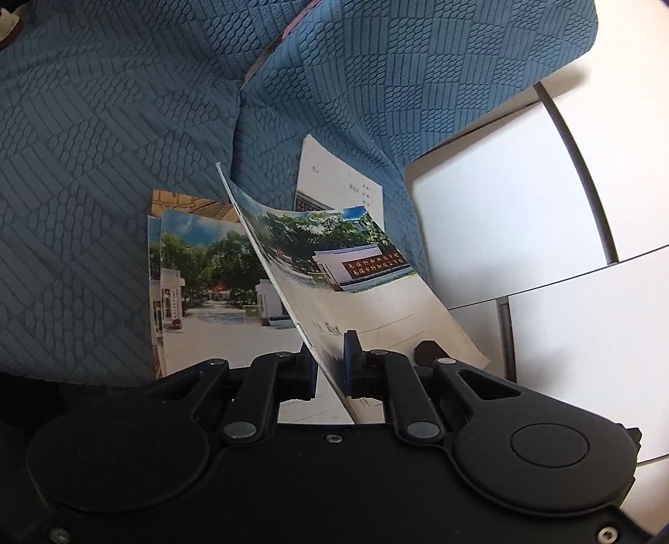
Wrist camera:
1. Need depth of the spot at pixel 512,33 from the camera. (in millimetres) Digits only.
305
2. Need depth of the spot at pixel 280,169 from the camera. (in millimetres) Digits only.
377
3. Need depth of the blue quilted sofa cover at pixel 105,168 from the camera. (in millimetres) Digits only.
214
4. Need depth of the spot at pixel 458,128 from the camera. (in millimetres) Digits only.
493
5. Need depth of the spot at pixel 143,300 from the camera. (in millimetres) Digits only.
216
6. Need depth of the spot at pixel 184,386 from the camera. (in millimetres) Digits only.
78
